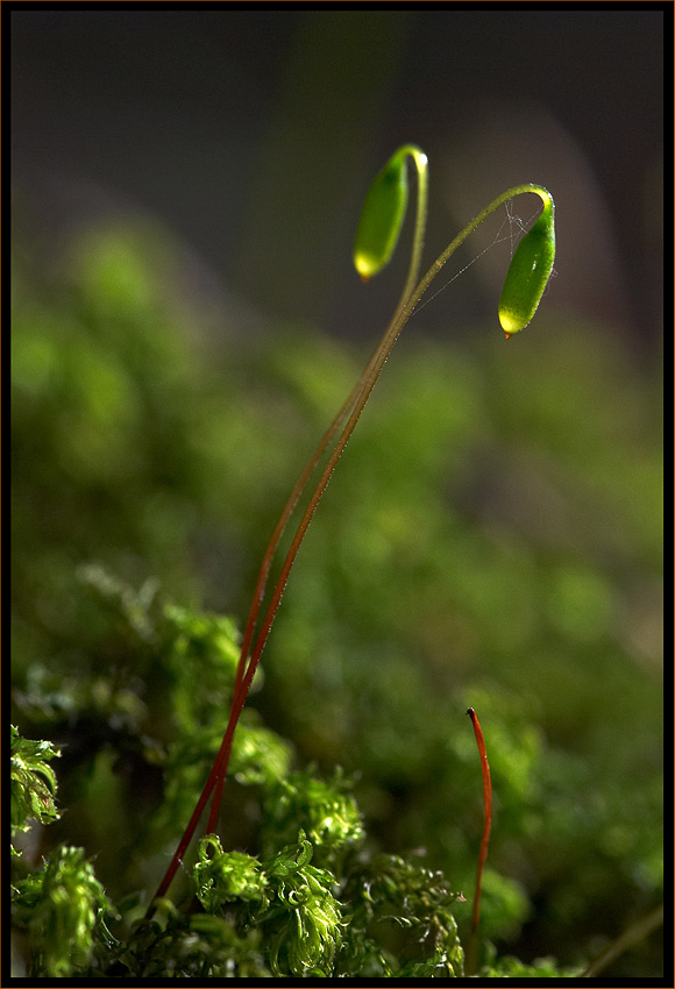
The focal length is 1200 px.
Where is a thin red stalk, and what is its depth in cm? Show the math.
Pixel: (303, 527)
Edge pixels: (151, 911), (512, 190)
Span in pixels = √((512 − 151)² + (911 − 190)²) = 806 px
Physical span ≈ 1.9 cm
Distance = focal length × physical span / span in pixels = 1200 × 1.9 / 806 = 2.8 cm
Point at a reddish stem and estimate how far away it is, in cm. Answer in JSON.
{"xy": [483, 840], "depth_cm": 3.0}
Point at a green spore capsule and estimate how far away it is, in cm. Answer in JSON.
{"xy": [528, 272], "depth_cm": 2.8}
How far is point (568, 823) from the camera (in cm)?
3.8
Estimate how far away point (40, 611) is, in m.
0.041
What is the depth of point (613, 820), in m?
0.039
